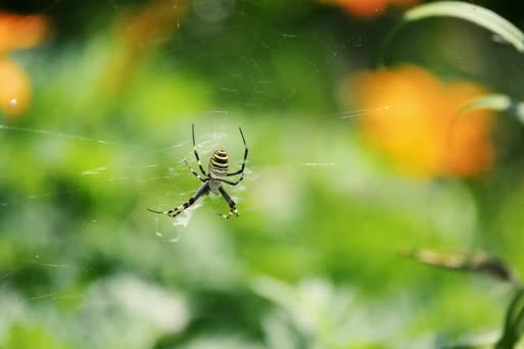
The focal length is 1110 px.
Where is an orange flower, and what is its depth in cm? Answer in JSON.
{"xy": [424, 121], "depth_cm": 46.7}
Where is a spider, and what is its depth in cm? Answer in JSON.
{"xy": [212, 179], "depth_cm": 41.0}
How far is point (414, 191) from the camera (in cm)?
45.0
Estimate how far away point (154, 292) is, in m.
0.41
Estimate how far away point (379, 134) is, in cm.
46.5
